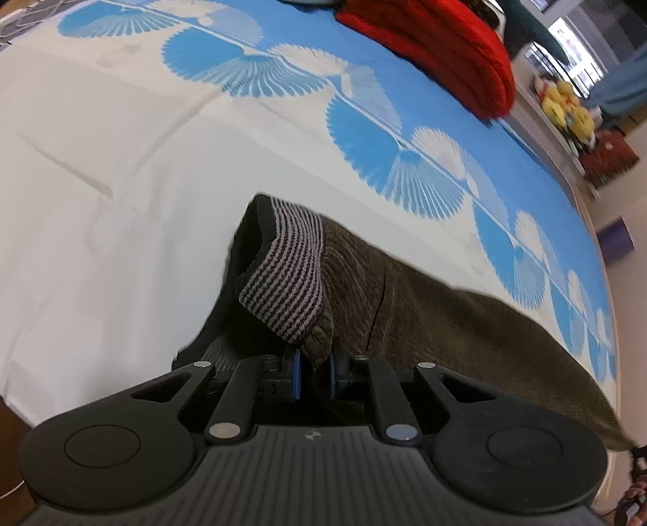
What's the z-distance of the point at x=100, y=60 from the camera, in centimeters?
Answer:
26.0 cm.
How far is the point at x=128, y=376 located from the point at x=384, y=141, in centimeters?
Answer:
44.4 cm or so.
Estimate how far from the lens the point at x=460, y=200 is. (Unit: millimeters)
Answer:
I'd say 463 mm.
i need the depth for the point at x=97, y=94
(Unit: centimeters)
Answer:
About 24.4 cm.
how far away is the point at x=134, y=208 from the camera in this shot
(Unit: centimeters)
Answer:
The depth is 22.7 cm.
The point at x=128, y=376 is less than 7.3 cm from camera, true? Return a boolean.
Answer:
False
